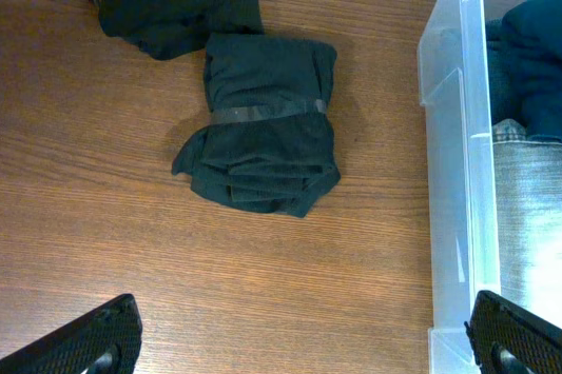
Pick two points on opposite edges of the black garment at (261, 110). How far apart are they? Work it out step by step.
Actual span ≈ 15.0 cm
Opposite edges: (251, 211), (270, 38)
Span in pixels = √((270 - 251)² + (211 - 38)²) = 174 px
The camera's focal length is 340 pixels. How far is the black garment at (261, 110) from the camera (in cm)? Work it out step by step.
Depth = focal length · actual span / span in pixels = 340 · 15.0 / 174 = 29.3 cm
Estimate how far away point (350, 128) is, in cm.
32.7
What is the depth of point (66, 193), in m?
0.321
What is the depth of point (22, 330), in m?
0.309
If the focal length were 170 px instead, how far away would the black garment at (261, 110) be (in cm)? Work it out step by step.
Depth = focal length · actual span / span in pixels = 170 · 15.0 / 174 = 14.7 cm
